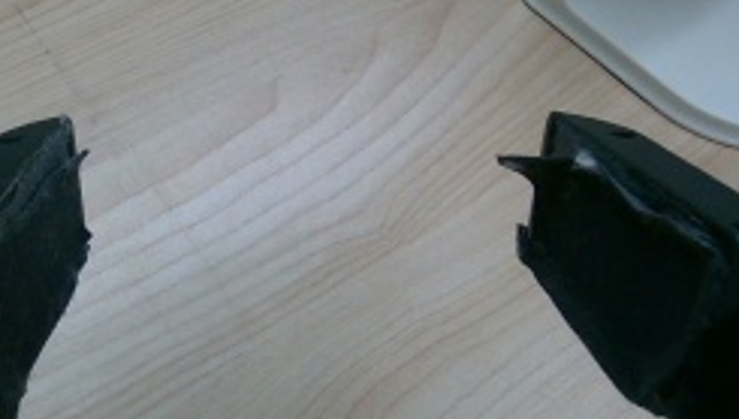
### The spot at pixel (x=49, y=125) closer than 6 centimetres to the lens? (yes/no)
No.

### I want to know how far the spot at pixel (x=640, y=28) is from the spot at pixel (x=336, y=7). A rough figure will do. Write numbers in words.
Thirteen centimetres.

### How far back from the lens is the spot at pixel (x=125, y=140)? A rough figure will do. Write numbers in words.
Twenty-three centimetres.

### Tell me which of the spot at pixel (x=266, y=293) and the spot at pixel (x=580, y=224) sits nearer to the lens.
The spot at pixel (x=580, y=224).

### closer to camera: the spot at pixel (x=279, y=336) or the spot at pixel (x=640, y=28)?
The spot at pixel (x=279, y=336).

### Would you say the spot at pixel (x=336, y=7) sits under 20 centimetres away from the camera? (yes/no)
No.

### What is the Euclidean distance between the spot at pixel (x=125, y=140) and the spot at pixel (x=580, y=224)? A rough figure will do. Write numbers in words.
Eighteen centimetres.

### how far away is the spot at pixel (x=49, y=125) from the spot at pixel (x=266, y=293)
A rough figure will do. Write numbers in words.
Twelve centimetres.

